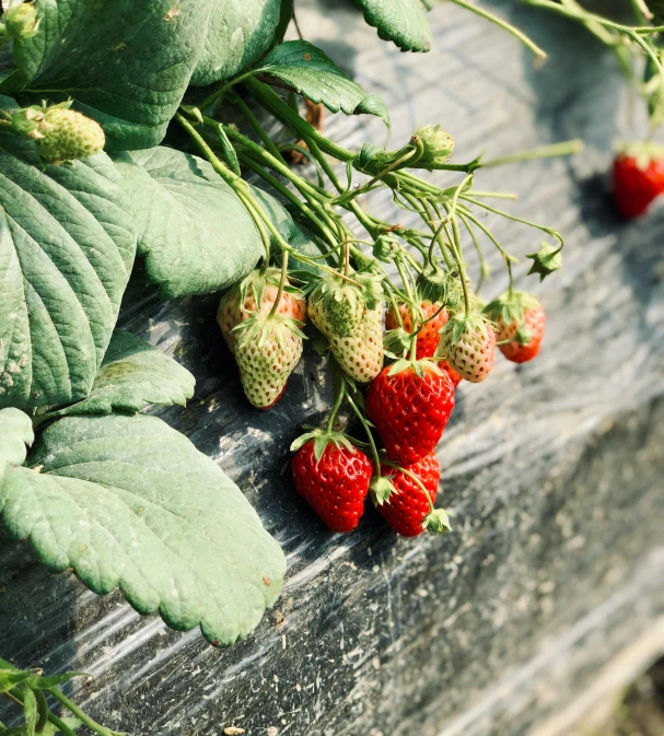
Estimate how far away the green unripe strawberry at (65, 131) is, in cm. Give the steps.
Endpoints: (35, 139), (105, 139)
Actual size ≈ 2.3 cm
Size in pixels = 105 - 35 = 70 px
Focal length ≈ 2050 px
Distance from the camera = focal length × actual size / size in pixels = 2050 × 2.3 / 70 = 67.4 cm
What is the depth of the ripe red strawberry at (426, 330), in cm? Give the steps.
Endpoints: (384, 319), (448, 319)
Actual size ≈ 2.4 cm
Size in pixels = 448 - 384 = 64 px
Distance from the camera = focal length × actual size / size in pixels = 2050 × 2.4 / 64 = 76.9 cm
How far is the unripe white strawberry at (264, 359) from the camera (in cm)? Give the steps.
Endpoints: (266, 310), (266, 408)
Actual size ≈ 3.5 cm
Size in pixels = 408 - 310 = 98 px
Distance from the camera = focal length × actual size / size in pixels = 2050 × 3.5 / 98 = 73.2 cm
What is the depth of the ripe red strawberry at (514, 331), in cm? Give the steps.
Endpoints: (514, 290), (515, 362)
Actual size ≈ 2.9 cm
Size in pixels = √((515 - 514)² + (362 - 290)²) = 72 px
Distance from the camera = focal length × actual size / size in pixels = 2050 × 2.9 / 72 = 82.6 cm
